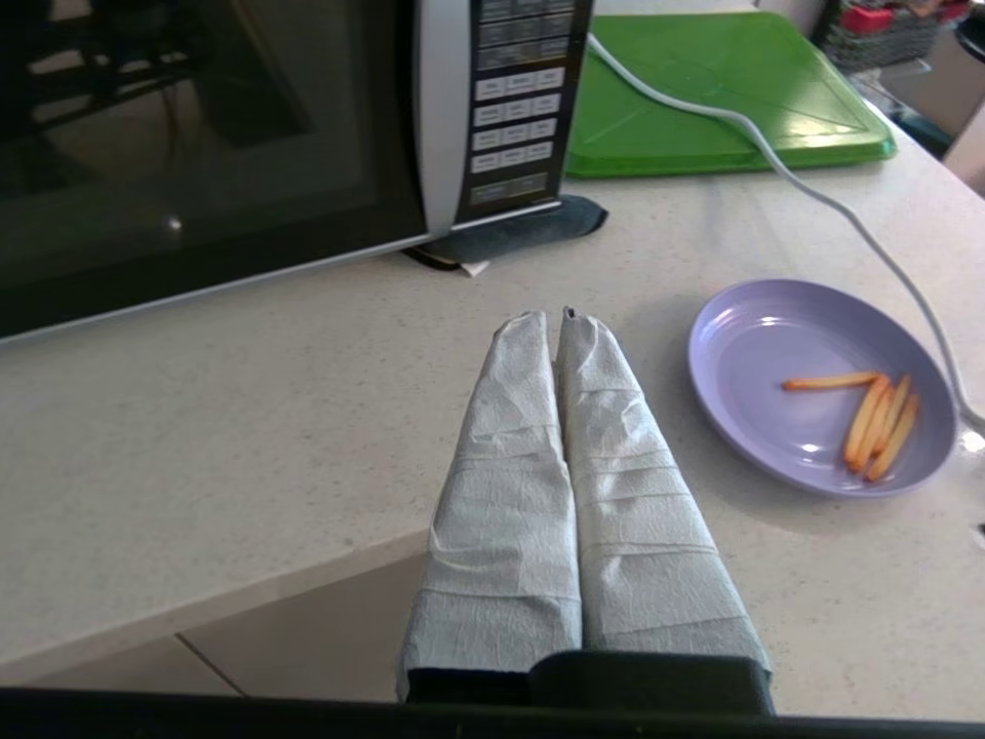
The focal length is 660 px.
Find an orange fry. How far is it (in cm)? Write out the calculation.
Pixel: (805, 383)
Endpoints: (783, 386), (877, 376)
Size in pixels = √((877 - 783)² + (386 - 376)²) = 95 px
Real size ≈ 7.4 cm
Depth = focal length · real size / size in pixels = 660 · 7.4 / 95 = 51.4 cm
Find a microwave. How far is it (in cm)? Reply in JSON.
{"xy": [108, 157], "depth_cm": 37.2}
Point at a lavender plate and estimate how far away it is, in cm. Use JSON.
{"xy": [783, 329], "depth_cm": 53.5}
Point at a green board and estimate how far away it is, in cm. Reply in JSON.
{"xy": [727, 60], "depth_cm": 75.4}
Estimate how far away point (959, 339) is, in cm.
54.3
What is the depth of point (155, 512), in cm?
40.9
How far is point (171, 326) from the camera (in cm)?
49.2
